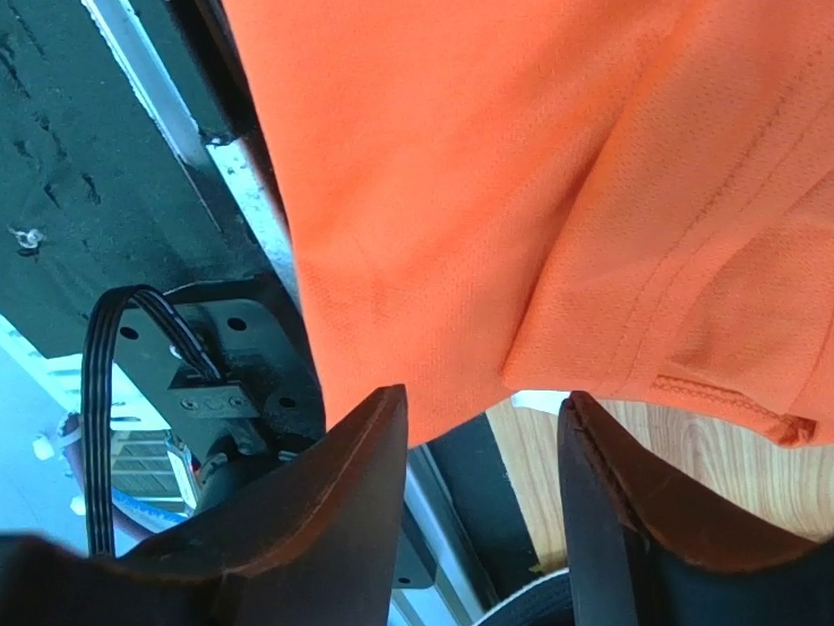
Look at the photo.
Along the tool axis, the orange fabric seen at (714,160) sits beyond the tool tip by 6 cm.
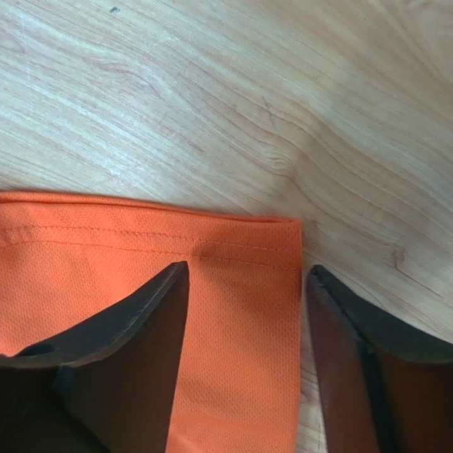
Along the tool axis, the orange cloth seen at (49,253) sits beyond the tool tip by 2 cm.
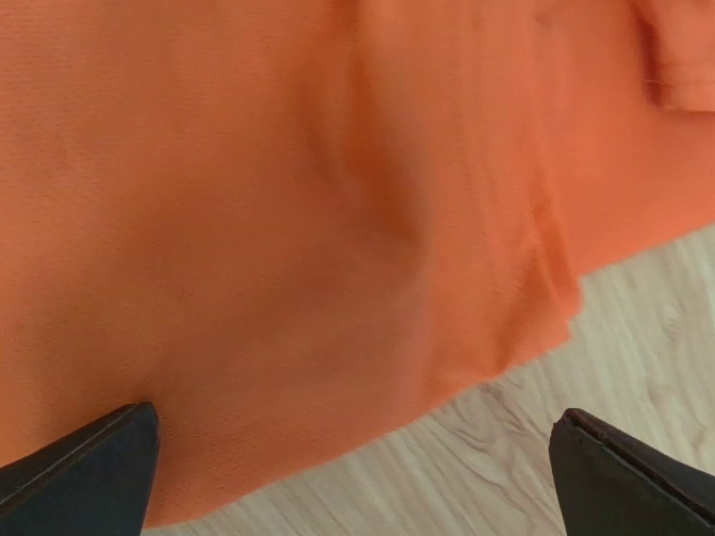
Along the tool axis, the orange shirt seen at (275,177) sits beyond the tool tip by 6 cm.
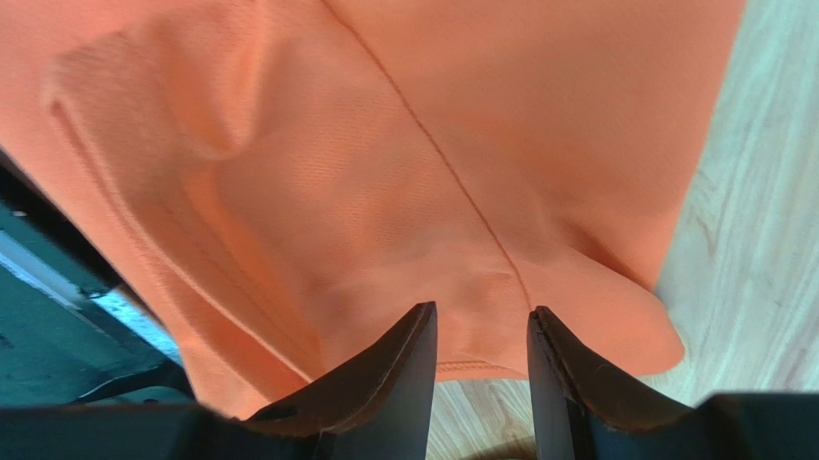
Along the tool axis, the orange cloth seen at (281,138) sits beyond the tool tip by 4 cm.
